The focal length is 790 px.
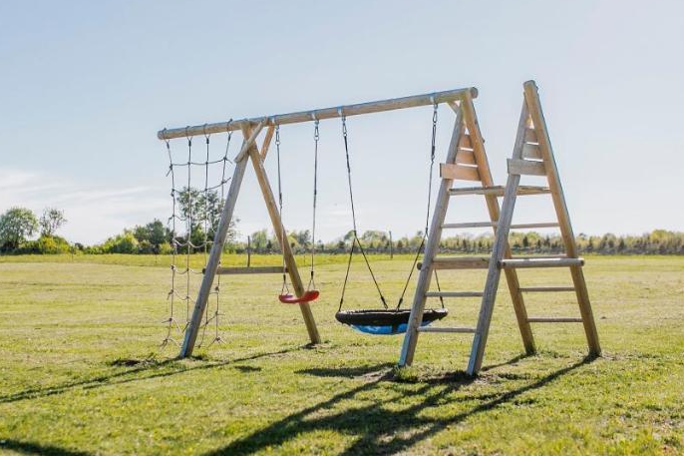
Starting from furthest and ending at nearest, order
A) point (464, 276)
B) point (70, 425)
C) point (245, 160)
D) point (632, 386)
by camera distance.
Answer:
point (464, 276), point (245, 160), point (632, 386), point (70, 425)

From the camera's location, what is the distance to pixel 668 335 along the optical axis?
13232mm

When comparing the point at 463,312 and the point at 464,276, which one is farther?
the point at 464,276

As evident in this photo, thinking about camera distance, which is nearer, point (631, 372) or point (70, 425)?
point (70, 425)

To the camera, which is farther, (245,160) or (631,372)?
(245,160)

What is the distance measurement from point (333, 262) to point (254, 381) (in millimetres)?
40798

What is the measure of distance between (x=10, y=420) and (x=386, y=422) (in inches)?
140

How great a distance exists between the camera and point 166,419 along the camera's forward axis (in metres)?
7.34

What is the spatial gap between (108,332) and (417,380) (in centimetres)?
780

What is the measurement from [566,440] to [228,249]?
143 ft

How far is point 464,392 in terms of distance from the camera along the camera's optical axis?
28.2ft

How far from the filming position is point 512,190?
32.7 feet

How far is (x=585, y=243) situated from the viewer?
66.0m

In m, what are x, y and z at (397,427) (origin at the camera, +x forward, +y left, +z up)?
(6.95, -0.49, -1.76)

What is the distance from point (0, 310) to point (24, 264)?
26.5 meters

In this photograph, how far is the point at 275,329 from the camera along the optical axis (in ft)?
50.8

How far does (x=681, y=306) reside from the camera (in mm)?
18964

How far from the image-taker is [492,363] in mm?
10603

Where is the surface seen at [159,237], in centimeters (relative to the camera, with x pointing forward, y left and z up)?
(6725, 1557, -89)

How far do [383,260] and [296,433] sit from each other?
1872 inches

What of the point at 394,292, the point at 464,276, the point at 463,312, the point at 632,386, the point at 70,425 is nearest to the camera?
the point at 70,425

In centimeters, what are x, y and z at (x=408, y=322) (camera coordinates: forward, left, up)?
(1004, -84, -121)

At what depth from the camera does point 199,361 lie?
11.2m
